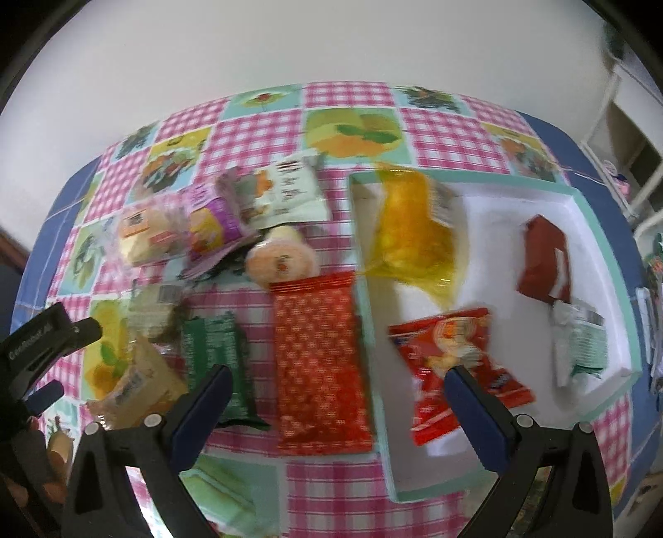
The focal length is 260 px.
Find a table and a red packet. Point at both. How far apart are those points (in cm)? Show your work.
Table: pixel (344, 99), depth: about 27.6 cm
Red packet: pixel (319, 364), depth: about 15.6 cm
Difference across the image: about 30.8 cm
Depth difference = 27.6 - 15.6 = 12.0 cm
Distance = sqrt(difference across the image^2 + depth difference^2) = sqrt(30.8^2 + 12.0^2) = 33.1 cm
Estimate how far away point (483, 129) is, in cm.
25.6
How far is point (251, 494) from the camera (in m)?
0.130
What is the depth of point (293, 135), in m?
0.252
